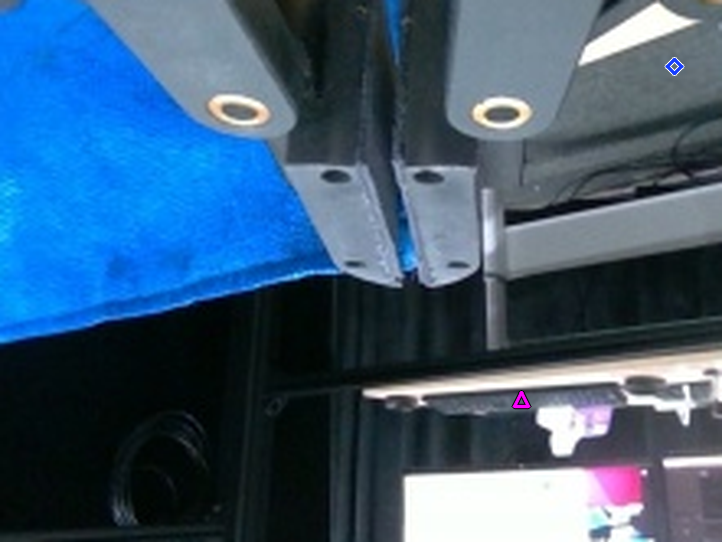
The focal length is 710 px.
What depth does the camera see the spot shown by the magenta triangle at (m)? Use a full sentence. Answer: The depth of the spot shown by the magenta triangle is 1.50 meters.
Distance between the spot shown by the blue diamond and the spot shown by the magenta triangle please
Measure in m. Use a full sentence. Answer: The Euclidean distance from the spot shown by the blue diamond to the spot shown by the magenta triangle measures 0.86 meters.
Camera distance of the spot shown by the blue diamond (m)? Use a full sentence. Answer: The spot shown by the blue diamond appears at a camera distance of 1.57 meters.
